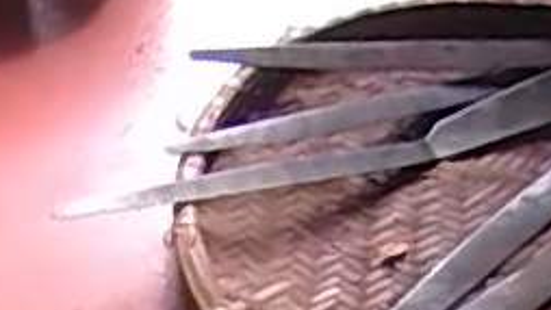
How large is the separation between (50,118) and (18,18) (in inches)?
4.00

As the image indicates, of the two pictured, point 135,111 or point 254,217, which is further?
point 135,111

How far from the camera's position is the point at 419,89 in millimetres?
654

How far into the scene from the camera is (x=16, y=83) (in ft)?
2.223

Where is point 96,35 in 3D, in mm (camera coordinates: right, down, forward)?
(-94, -63, 690)

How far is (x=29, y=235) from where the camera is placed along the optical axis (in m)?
0.568

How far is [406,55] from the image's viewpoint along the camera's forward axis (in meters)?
0.662

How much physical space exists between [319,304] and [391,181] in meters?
0.085

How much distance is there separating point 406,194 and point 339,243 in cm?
4.6

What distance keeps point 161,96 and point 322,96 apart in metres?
0.081

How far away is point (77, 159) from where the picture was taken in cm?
62.2

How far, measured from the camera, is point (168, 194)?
22.01 inches

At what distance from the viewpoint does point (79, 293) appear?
0.557 m

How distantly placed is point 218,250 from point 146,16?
17.5cm

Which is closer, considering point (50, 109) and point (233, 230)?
point (233, 230)

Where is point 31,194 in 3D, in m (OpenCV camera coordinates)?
(-0.110, 0.018, 0.593)

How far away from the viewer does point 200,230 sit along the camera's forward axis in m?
0.569

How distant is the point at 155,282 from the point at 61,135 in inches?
4.32

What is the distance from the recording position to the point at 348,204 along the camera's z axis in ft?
1.982

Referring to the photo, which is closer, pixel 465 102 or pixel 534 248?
pixel 534 248

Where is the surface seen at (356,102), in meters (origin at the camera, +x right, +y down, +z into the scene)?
(0.041, -0.026, 0.644)
